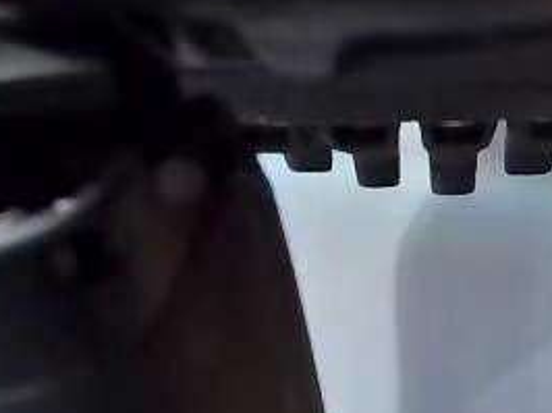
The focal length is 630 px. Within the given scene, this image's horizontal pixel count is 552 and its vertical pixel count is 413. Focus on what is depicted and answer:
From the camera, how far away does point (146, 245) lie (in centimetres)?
5.3

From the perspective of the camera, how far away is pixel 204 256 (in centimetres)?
5.7

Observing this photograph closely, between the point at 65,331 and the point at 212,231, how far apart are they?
1.5 cm

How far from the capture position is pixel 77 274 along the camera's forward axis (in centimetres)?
5.0

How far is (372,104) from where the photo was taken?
0.199ft

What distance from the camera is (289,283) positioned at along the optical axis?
6.9 centimetres

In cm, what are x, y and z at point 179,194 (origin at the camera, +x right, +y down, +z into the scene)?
(-0.8, -0.1, 5.5)

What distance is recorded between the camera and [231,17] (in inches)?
1.93

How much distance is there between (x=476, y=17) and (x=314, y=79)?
0.049ft

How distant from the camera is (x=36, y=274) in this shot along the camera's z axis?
49mm

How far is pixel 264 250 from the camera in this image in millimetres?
64

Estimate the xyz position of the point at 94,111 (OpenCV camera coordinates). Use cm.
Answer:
(-1.5, -0.8, 5.4)

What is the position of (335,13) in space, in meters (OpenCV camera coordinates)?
(0.005, -0.014, 0.047)

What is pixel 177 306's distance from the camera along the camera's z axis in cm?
5.5
